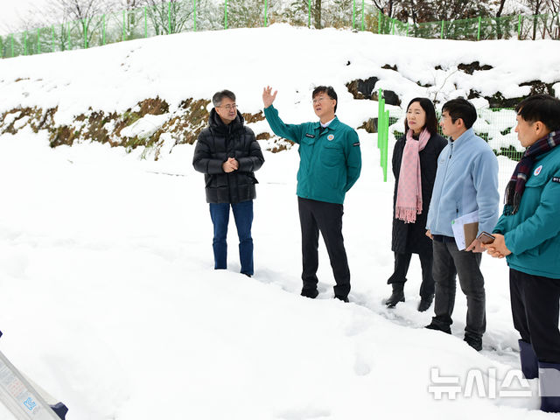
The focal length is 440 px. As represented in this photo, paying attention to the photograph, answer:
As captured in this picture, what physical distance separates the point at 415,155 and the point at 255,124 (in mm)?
8470

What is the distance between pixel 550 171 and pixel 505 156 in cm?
986

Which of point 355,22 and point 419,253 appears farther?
point 355,22

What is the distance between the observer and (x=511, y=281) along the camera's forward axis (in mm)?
2521

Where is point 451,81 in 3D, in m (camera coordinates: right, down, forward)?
(4.91, -3.68, 12.80)

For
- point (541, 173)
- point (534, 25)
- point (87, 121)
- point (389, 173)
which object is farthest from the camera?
point (534, 25)

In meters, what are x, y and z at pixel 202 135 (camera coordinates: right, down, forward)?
(-0.74, -0.72, 4.20)

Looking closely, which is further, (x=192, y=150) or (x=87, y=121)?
(x=87, y=121)

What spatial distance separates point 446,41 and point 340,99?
4.86 metres

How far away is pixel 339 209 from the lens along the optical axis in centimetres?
385

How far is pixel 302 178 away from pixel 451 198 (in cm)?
128

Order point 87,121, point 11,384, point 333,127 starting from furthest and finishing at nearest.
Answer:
point 87,121
point 333,127
point 11,384

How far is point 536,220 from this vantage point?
218 cm

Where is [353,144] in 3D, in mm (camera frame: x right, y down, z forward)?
(626, -553, 3752)

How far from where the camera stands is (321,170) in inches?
149

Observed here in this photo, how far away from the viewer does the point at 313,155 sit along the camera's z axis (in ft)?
12.6

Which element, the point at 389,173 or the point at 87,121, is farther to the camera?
the point at 87,121

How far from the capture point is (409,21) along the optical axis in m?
26.0

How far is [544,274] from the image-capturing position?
7.38 ft

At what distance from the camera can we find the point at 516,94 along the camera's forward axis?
40.9 ft

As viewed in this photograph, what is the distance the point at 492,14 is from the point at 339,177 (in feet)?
88.6

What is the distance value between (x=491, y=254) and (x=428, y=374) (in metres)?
0.79

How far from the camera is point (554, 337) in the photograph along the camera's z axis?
2.32 metres
